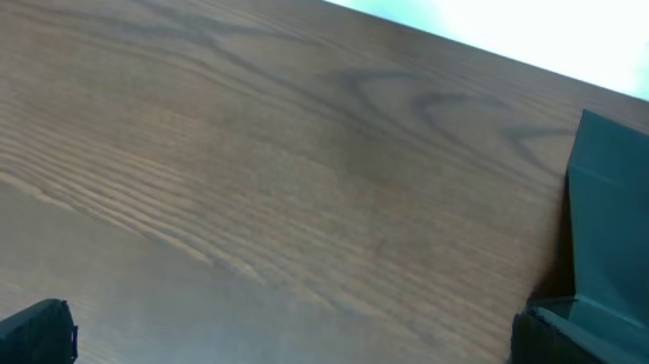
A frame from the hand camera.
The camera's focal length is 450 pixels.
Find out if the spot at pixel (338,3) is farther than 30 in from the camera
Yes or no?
no
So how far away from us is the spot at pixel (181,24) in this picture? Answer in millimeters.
Estimated at 542 mm.
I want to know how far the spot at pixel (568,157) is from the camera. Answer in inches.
Close to 20.6 in.
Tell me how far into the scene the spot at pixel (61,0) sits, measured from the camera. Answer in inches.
Depth: 21.3 in.
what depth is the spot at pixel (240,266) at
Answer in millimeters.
That's 458 mm.
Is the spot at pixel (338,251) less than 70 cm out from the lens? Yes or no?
yes
